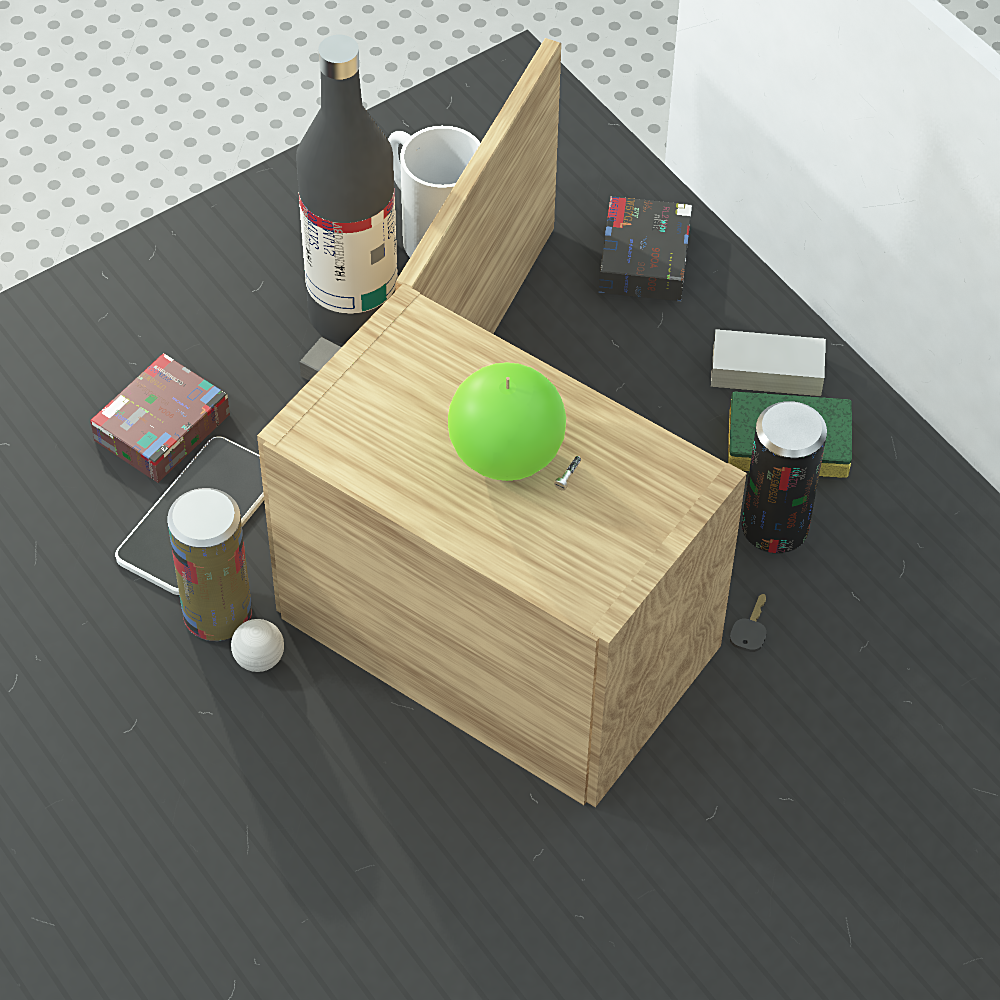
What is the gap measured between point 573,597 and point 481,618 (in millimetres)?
85

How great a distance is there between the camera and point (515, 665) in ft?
5.884

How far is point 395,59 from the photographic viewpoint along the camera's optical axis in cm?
361.5

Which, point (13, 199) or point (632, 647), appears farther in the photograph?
point (13, 199)

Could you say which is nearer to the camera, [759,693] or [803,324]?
[759,693]

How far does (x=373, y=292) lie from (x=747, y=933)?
0.613 meters

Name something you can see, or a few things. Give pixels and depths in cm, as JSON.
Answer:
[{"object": "key", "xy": [750, 630], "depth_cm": 196.7}, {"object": "can", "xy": [210, 563], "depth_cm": 187.2}]

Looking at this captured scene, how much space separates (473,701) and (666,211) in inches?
20.78

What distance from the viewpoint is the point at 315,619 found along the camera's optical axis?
1.938 meters

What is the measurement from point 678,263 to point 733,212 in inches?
18.40

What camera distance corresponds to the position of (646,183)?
224.2cm

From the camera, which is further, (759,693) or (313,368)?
(313,368)

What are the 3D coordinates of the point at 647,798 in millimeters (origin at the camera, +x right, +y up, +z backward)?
(108, -219, -1885)

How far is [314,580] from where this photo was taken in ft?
6.210

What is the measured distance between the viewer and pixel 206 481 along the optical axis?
2039 mm

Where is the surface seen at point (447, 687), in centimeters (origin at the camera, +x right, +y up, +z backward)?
(-3.9, -13.8, -188.2)

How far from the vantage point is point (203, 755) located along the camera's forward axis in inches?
74.89

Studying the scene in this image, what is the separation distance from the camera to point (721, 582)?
1871 mm
